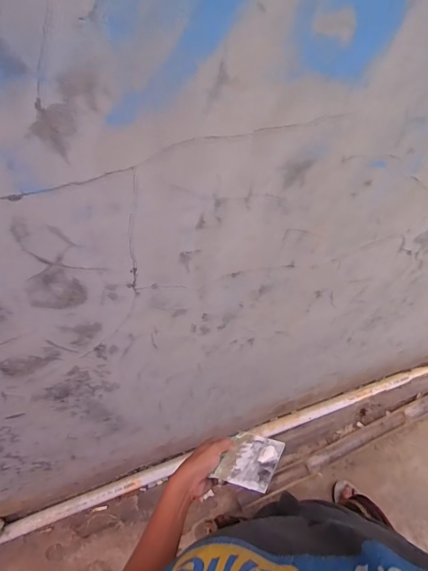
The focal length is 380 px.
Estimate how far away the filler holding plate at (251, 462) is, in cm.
57.7
